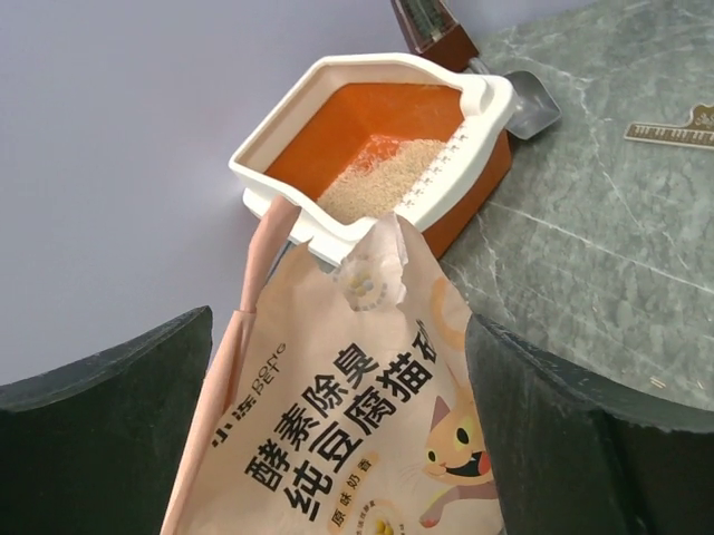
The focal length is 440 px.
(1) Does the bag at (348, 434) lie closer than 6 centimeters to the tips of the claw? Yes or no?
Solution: no
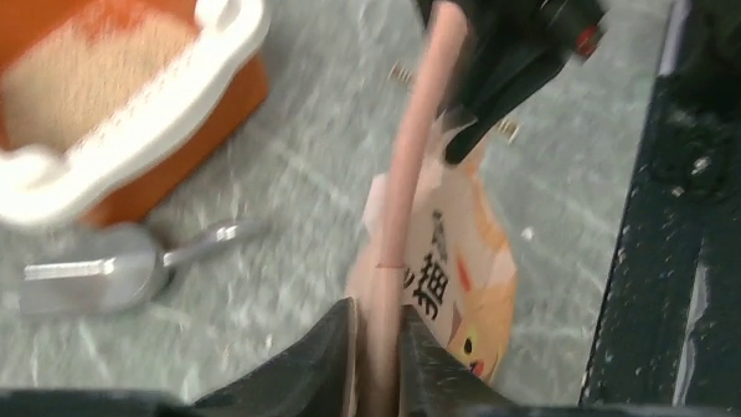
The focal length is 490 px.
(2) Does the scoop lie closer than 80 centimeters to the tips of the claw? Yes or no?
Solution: yes
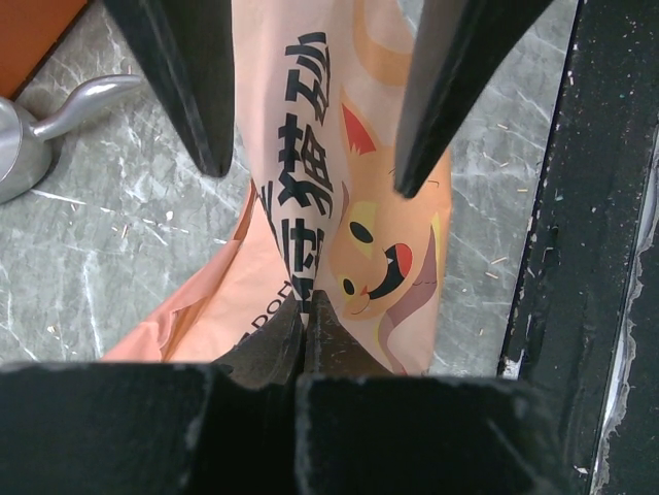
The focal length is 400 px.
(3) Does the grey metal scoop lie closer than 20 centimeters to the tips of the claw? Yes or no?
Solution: no
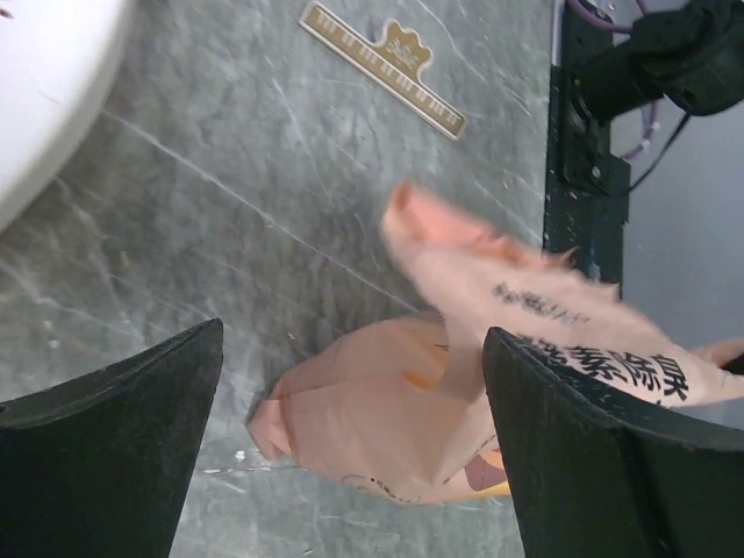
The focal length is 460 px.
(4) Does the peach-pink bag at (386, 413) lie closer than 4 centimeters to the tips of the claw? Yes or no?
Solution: no
